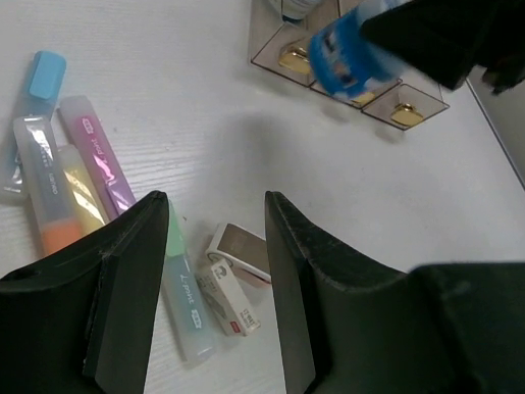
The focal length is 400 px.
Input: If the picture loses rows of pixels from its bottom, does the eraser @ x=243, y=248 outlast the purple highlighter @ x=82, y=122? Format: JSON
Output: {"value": "no"}
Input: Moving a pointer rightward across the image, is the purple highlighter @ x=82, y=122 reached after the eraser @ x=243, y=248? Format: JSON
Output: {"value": "no"}
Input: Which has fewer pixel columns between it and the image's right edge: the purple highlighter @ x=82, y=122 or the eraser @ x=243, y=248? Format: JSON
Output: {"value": "the eraser"}
